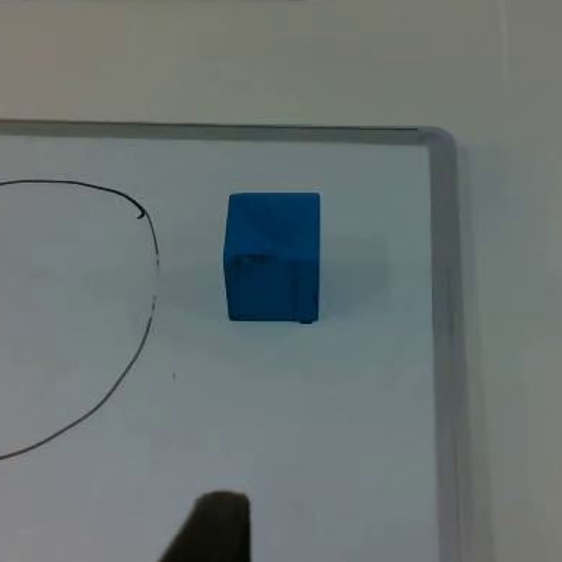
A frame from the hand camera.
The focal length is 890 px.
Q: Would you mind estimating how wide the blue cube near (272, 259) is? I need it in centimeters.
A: 4.8 cm.
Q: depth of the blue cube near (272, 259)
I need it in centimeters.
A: 44.7 cm.
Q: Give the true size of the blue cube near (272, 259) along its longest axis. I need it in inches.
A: 2.7 in.
